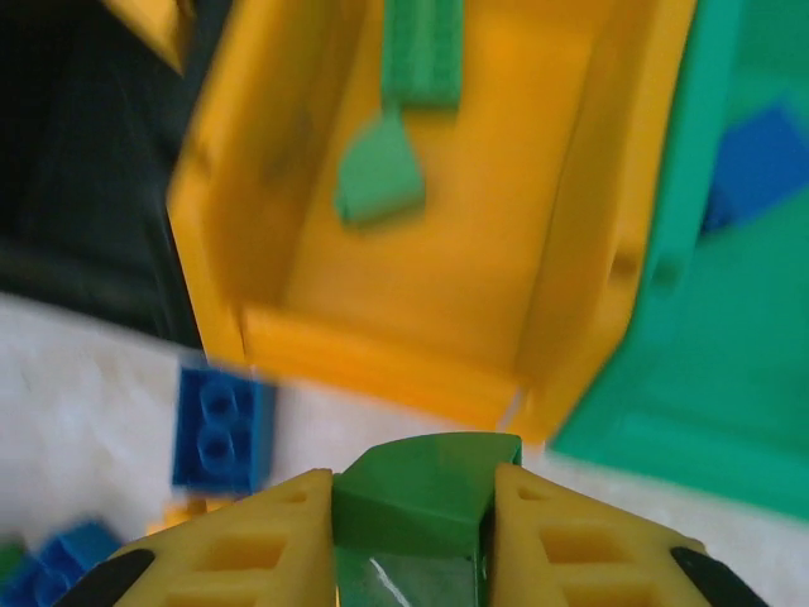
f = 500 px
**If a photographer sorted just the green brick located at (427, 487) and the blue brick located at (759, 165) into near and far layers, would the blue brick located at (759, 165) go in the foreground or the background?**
the background

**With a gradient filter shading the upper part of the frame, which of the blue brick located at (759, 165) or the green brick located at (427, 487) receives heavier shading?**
the blue brick

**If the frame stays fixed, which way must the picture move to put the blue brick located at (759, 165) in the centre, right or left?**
left

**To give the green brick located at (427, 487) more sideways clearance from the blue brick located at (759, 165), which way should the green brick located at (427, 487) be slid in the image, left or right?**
left

